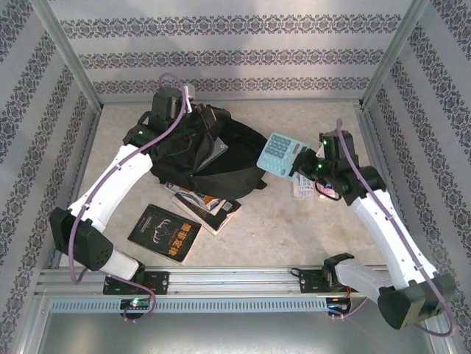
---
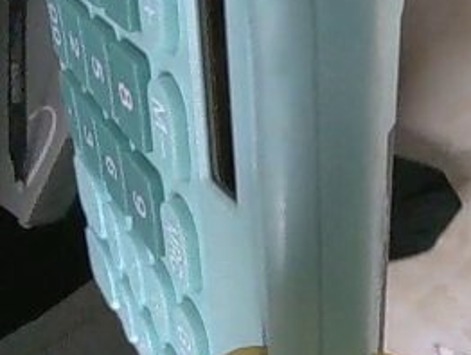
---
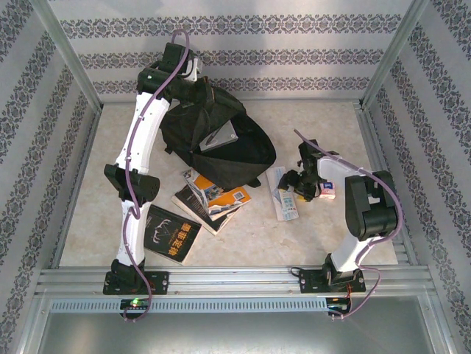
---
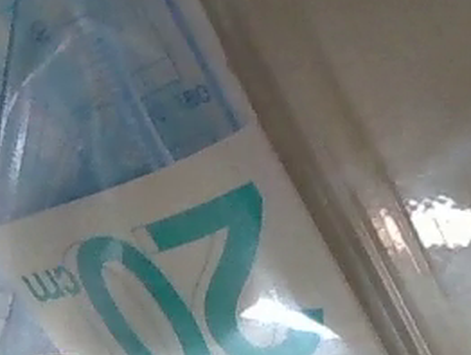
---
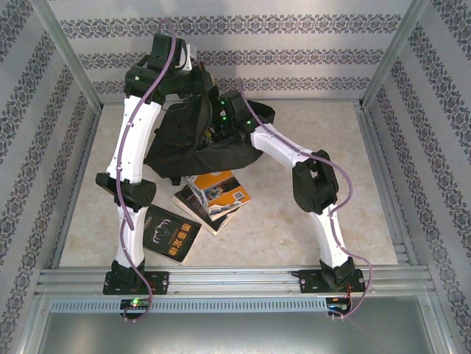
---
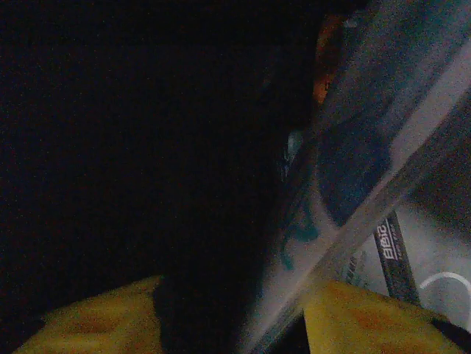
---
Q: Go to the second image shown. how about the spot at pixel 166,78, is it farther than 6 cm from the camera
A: Yep
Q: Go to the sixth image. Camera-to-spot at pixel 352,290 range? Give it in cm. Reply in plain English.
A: Roughly 7.7 cm.
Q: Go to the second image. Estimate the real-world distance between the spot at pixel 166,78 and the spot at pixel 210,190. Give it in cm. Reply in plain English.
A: I get 1.9 cm.
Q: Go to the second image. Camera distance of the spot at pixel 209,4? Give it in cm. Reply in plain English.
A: Approximately 8.5 cm.
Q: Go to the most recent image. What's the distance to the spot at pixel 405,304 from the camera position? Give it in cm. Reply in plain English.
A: The depth is 7.0 cm.
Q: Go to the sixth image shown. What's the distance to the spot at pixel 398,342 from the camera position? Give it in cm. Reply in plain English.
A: That's 5.7 cm.
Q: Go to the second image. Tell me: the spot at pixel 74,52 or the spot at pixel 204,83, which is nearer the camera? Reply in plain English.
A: That would be the spot at pixel 204,83.
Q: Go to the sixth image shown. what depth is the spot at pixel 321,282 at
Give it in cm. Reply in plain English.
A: Close to 7.9 cm.
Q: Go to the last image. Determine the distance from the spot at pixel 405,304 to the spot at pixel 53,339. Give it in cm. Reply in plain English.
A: About 7.9 cm apart.
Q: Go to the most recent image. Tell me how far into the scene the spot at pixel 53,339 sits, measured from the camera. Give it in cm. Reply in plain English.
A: It's roughly 5.8 cm from the lens.
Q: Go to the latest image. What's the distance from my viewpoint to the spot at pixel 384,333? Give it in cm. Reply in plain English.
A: 5.9 cm, roughly.
